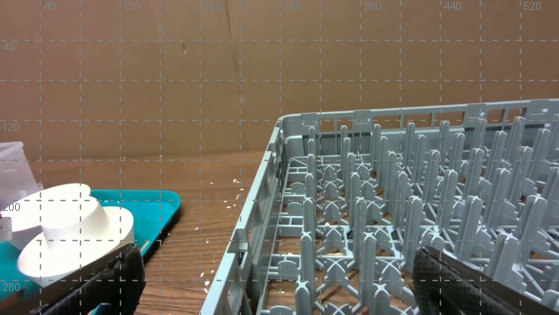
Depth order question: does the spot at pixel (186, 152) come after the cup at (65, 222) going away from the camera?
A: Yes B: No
A
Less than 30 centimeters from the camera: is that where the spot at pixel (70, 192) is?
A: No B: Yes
A
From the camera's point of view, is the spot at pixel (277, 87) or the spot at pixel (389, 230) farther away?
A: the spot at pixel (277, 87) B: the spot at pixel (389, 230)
A
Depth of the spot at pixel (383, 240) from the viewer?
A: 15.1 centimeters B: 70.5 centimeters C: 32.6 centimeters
C
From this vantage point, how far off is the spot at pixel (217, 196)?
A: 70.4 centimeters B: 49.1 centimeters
B
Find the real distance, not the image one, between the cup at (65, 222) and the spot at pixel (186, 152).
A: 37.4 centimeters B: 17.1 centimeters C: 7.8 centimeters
A
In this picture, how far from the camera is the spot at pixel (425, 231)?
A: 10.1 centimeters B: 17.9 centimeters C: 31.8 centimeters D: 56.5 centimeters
C
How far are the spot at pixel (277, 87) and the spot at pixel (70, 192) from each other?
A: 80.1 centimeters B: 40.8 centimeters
B
